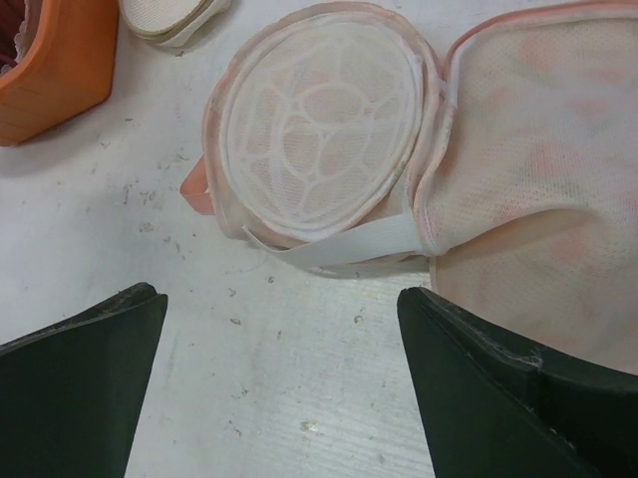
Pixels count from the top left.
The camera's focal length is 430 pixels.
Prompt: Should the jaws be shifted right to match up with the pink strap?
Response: no

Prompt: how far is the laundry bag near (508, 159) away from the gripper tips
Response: about 0.140 m

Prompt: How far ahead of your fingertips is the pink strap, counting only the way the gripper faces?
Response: about 0.189 m

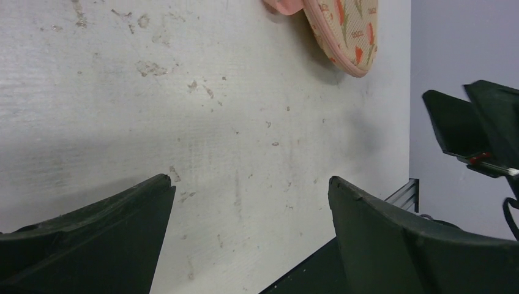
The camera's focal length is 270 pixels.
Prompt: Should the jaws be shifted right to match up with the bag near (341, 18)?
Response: yes

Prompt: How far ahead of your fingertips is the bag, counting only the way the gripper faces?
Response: about 0.206 m

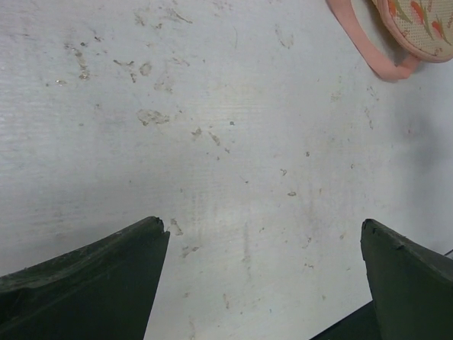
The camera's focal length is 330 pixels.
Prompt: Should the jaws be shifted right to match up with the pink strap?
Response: yes

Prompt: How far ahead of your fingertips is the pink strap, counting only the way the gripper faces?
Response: about 0.291 m

